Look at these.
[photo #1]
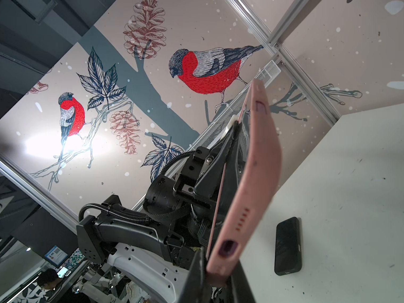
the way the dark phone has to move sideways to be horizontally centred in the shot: left.
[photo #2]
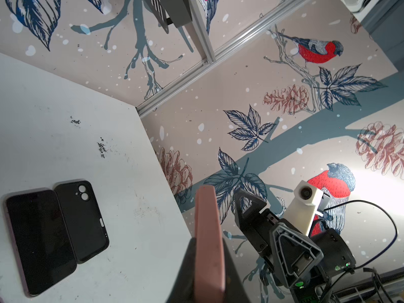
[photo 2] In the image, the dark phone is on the left.
